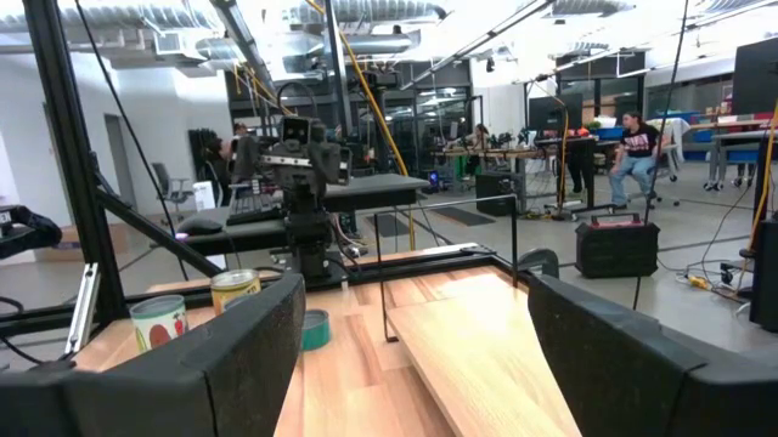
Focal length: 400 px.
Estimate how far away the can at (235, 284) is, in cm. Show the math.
Physical span ≈ 6.7 cm
Opposite edges: (213, 297), (257, 272)
Span in the image = √((257 - 213)² + (297 - 272)²) = 51 px
Distance from the camera = focal length × physical span / span in the image = 400 × 6.7 / 51 = 52.5 cm
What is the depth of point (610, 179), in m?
4.173
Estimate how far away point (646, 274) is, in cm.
281.3
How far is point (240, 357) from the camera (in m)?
0.068
